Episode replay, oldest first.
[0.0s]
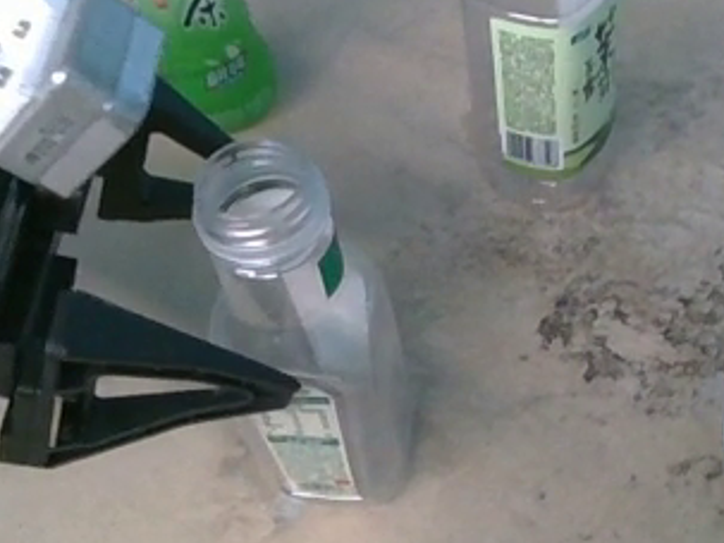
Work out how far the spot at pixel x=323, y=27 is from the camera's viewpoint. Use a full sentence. Along the camera's viewing axis, the spot at pixel x=323, y=27 is 58.9 centimeters out.
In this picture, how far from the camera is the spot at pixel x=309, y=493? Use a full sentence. Along the camera's viewing axis, the spot at pixel x=309, y=493 is 37.6 centimeters out.
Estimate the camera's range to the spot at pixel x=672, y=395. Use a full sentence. The z-distance from the camera to the spot at pixel x=672, y=395 is 38.8 centimeters.
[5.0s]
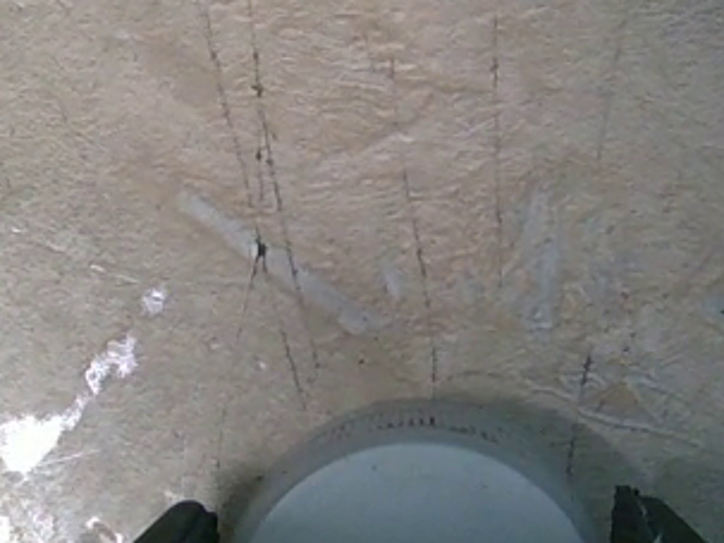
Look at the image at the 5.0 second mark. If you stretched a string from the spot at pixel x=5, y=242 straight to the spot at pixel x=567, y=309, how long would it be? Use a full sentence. Taking depth into account, the spot at pixel x=5, y=242 and the spot at pixel x=567, y=309 are 6.1 centimeters apart.
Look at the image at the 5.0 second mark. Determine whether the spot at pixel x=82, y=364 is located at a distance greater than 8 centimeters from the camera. yep
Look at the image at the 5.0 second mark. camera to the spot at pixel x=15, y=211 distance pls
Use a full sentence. The distance from the camera to the spot at pixel x=15, y=211 is 10.3 centimeters.
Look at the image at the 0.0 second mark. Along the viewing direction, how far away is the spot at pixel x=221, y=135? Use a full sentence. The estimated depth of the spot at pixel x=221, y=135 from the camera is 32.9 centimeters.
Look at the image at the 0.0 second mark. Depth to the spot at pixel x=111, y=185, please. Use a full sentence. Along the camera's viewing axis, the spot at pixel x=111, y=185 is 34.5 centimeters out.
